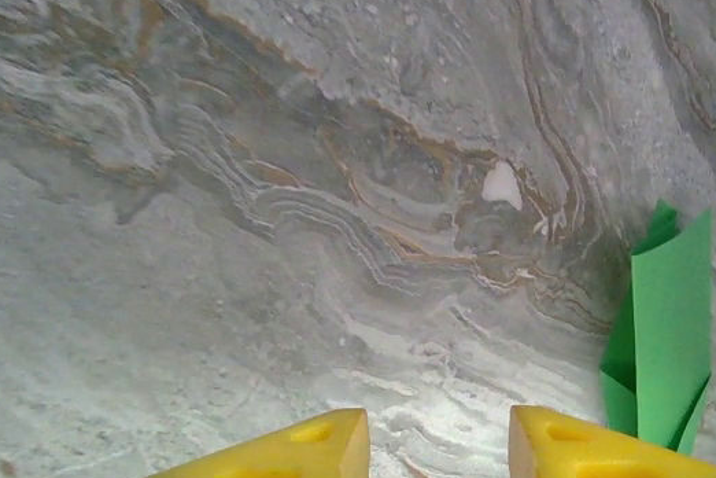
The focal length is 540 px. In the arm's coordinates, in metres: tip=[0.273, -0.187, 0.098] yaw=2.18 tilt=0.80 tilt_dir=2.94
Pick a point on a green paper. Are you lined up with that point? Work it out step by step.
Green paper: at (656, 367)
Going straight down, the gripper lands at: (269, 369)
Offset right in the picture ≈ 0.171 m
Offset up in the picture ≈ -0.015 m
Picture right, in the arm's axes = (cos(yaw), sin(yaw)) = (cos(2.18), sin(2.18)) = (-0.572, 0.820)
Picture up, in the arm's axes = (-sin(yaw), cos(yaw)) = (-0.820, -0.572)
Move = offset right · picture right + offset up · picture up = 0.171 · (-0.572, 0.820) + (-0.015) · (-0.820, -0.572) = (-0.086, 0.149) m
Target = tip + move = (0.273, -0.187) + (-0.086, 0.149) = (0.187, -0.038) m
Distance to move = √((-0.086)² + 0.149²) = 0.172 m
Lined up (within 0.02 m)? 0.172 ≥ 0.02, so no
